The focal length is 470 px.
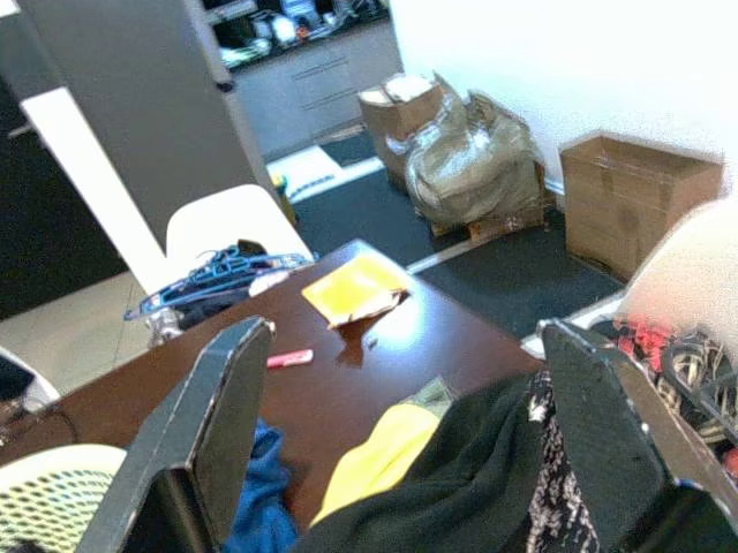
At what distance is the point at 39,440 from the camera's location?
0.623 metres

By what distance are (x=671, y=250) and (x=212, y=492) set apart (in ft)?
2.251

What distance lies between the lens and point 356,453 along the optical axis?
15.08 inches

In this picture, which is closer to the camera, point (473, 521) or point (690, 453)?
point (690, 453)

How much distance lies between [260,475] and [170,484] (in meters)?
0.378

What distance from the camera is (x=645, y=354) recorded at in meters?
0.575

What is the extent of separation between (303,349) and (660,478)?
1.813 feet

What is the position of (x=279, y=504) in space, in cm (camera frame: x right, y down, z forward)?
(-7.9, 19.8, 40.3)

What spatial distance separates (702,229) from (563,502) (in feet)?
1.561

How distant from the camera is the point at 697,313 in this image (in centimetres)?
58.4

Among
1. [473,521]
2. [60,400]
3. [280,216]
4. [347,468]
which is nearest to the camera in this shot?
[473,521]

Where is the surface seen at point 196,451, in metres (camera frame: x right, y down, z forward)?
(-0.026, 0.026, 0.069)

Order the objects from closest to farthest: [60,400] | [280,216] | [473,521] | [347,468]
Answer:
[473,521]
[347,468]
[60,400]
[280,216]

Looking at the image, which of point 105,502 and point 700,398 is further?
point 700,398

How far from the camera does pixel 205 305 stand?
91.0 centimetres

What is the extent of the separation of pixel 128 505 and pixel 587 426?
0.265ft

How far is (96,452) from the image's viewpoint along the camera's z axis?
428 mm

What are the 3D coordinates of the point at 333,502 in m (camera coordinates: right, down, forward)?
(-0.029, 0.179, 0.367)

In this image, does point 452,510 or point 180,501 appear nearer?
point 180,501

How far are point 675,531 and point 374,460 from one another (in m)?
0.320

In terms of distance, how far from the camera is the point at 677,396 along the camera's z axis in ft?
1.666

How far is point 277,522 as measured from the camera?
384mm

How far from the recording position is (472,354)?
0.516 metres
